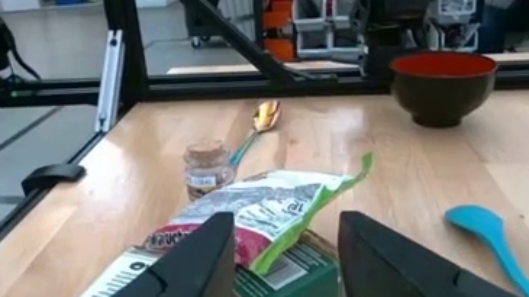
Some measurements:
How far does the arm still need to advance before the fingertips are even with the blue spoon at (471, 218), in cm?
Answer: About 21.1 centimeters.
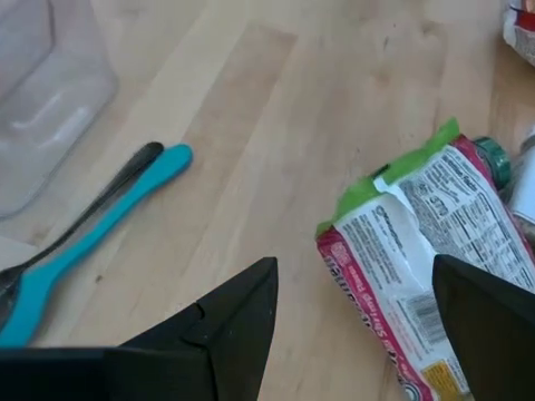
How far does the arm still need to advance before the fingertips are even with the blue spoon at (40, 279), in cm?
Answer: About 8.8 centimeters.
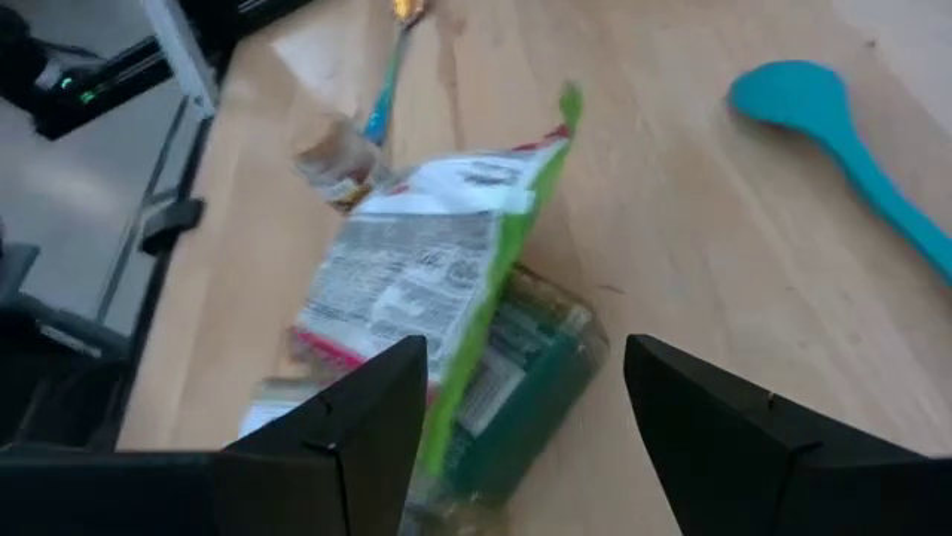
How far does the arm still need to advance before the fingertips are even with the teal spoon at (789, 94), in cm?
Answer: About 11.2 centimeters.
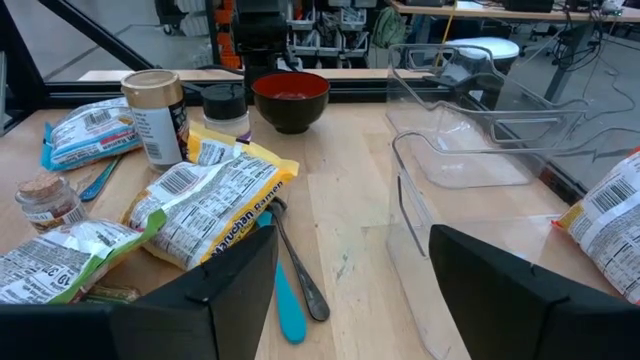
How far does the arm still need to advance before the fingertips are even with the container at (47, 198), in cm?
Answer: About 16.4 centimeters.
